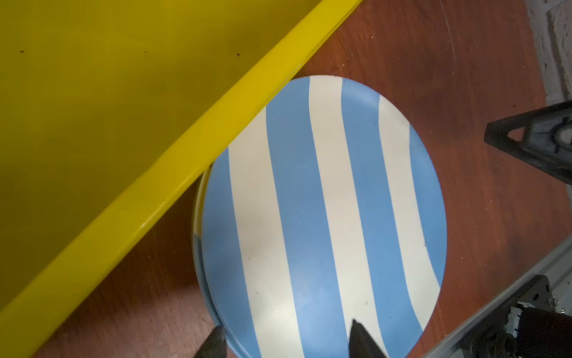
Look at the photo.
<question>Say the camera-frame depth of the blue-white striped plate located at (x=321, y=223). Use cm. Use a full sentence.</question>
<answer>The range from the camera to the blue-white striped plate located at (x=321, y=223) is 17.0 centimetres.</answer>
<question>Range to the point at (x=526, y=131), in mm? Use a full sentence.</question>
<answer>The point at (x=526, y=131) sits 164 millimetres from the camera.</answer>
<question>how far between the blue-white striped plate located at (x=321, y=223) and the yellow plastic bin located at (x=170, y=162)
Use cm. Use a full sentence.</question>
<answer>Taking depth into account, the blue-white striped plate located at (x=321, y=223) and the yellow plastic bin located at (x=170, y=162) are 11.1 centimetres apart.</answer>
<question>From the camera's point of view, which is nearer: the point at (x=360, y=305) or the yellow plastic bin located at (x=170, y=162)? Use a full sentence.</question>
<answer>The nearer to the camera, of the point at (x=360, y=305) and the yellow plastic bin located at (x=170, y=162), is the yellow plastic bin located at (x=170, y=162).</answer>
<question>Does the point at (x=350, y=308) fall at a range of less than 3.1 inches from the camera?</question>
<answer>nope</answer>
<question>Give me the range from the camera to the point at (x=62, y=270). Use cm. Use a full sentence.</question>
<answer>In camera coordinates, the point at (x=62, y=270) has a depth of 7.1 centimetres.</answer>
